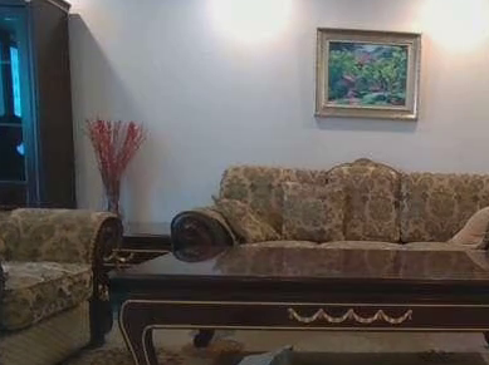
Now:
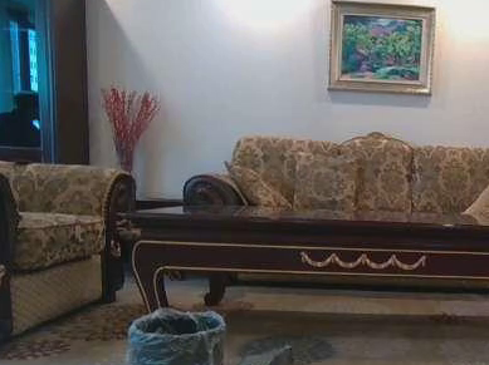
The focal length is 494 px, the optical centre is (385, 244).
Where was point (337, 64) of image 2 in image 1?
[324, 91]
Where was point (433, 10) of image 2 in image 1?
[418, 36]
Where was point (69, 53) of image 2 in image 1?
[53, 84]
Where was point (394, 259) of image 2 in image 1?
[380, 313]
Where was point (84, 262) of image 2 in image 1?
[72, 311]
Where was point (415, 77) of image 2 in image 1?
[401, 102]
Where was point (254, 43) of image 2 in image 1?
[240, 70]
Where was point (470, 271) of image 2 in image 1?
[456, 323]
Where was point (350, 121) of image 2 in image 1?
[337, 147]
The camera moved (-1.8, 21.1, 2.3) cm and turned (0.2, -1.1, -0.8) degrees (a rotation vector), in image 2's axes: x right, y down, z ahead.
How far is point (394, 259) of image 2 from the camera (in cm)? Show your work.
Match in image 1: (380, 313)
Lens distortion: small
Corrected for the turn = (380, 313) rotated by (-0.2, 1.1, 0.8) degrees = (389, 315)
Parallax in y = 315 - 259 = 56 px
Pixels from centre = 315 - 244 = 71 px
Depth = (focal length * move down - pixels from centre * move ahead) / parallax = (494 * 21.1 - 71 * 2.3) / 56 = (10423.4 - 163.3) / 56 = 10260.1 / 56 = 183.2 cm
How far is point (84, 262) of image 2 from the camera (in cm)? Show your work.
Match in image 1: (72, 311)
Lens distortion: small
Corrected for the turn = (72, 311) rotated by (-0.2, 1.1, 0.8) degrees = (84, 308)
Parallax in y = 308 - 262 = 46 px
Pixels from centre = 308 - 244 = 64 px
Depth = (focal length * move down - pixels from centre * move ahead) / parallax = (494 * 21.1 - 64 * 2.3) / 46 = (10423.4 - 147.2) / 46 = 10276.2 / 46 = 223.4 cm
